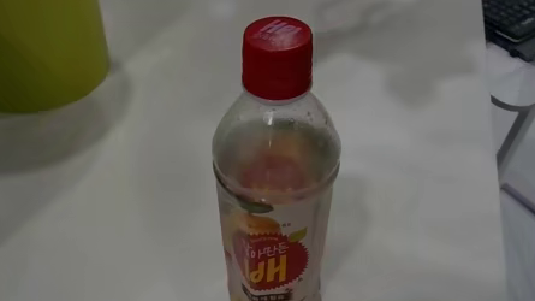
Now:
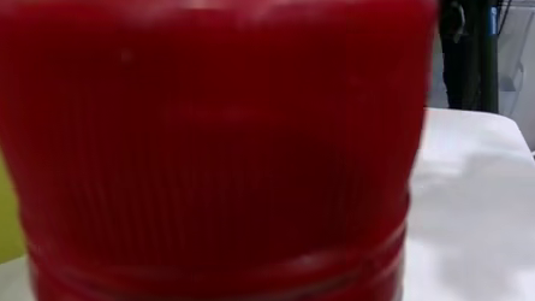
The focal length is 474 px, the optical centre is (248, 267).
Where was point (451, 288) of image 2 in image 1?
[393, 94]
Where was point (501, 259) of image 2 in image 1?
[432, 71]
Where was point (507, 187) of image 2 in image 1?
[451, 8]
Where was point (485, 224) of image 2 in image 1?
[426, 43]
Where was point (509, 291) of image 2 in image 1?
[431, 94]
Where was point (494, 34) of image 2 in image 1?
out of view
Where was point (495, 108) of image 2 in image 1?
out of view
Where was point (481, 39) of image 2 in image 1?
out of view
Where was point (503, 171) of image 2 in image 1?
out of view
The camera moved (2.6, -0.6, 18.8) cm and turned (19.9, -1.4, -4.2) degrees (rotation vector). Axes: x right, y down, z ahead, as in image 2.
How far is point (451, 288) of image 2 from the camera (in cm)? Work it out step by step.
Same point in image 1: (393, 94)
Lens distortion: small
With the camera's turn undone = (393, 94) rotated by (-19.9, 1.4, 4.2) degrees = (403, 276)
Shift in x = 403 − 451 = -48 px
Pixels from centre = 403 − 248 = 155 px
Depth = (focal length × move right − pixels from centre × move ahead) ÷ shift = (474 × 2.6 − 155 × 18.8) ÷ (-48) = (1232.4 − 2914) ÷ (-48) = -1681.6 ÷ (-48) = 35.0 cm
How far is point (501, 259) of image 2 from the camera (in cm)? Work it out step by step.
Same point in image 1: (432, 71)
Lens distortion: small
With the camera's turn undone = (432, 71) rotated by (-19.9, 1.4, 4.2) degrees = (439, 258)
Shift in x = 439 − 501 = -62 px
Pixels from centre = 439 − 248 = 191 px
Depth = (focal length × move right − pixels from centre × move ahead) ÷ shift = (474 × 2.6 − 191 × 18.8) ÷ (-62) = (1232.4 − 3590.8) ÷ (-62) = -2358.4 ÷ (-62) = 38.0 cm
